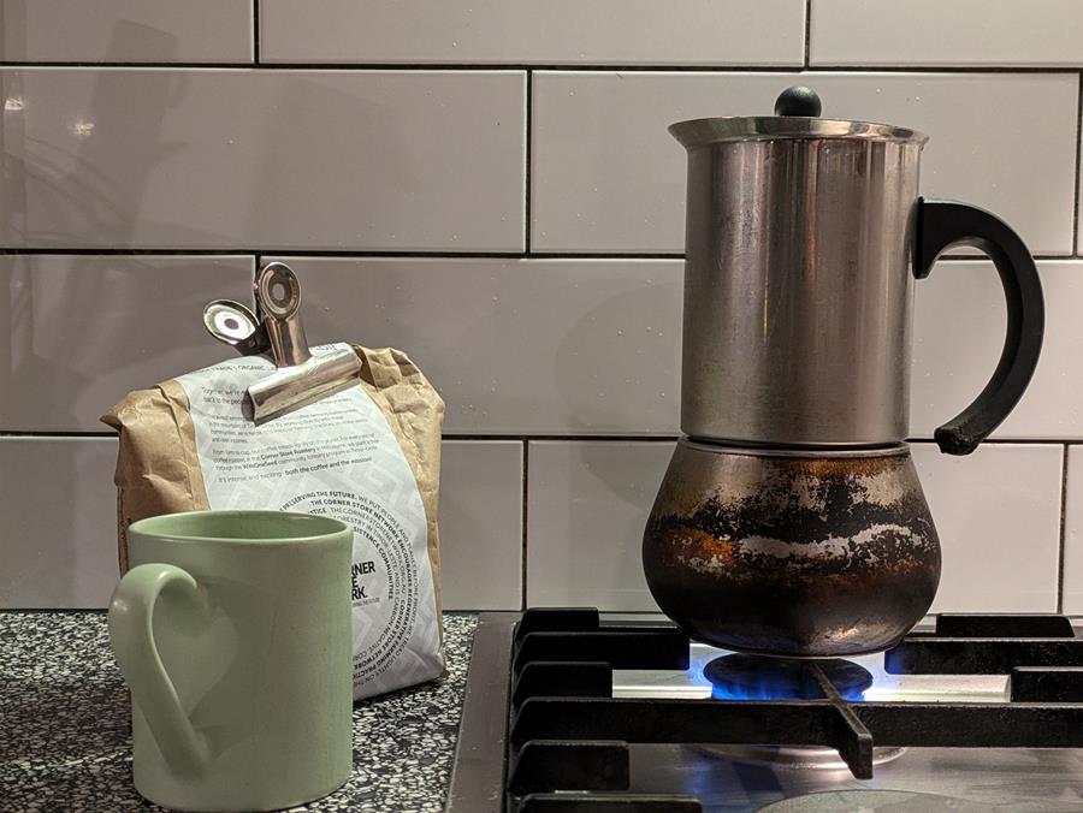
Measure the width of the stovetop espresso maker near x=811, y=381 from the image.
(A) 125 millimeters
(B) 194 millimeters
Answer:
(A) 125 millimeters
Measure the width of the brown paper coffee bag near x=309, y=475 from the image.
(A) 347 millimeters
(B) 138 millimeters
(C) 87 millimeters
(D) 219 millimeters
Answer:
(B) 138 millimeters
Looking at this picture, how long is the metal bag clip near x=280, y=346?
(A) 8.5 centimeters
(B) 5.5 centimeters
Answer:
(B) 5.5 centimeters
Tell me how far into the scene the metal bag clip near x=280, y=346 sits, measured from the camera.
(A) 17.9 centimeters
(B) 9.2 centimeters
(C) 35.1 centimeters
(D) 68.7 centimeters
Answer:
(D) 68.7 centimeters
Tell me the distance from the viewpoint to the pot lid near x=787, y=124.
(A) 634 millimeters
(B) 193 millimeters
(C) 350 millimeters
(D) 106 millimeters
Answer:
(A) 634 millimeters
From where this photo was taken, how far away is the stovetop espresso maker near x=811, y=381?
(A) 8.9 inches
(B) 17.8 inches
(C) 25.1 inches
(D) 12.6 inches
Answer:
(C) 25.1 inches
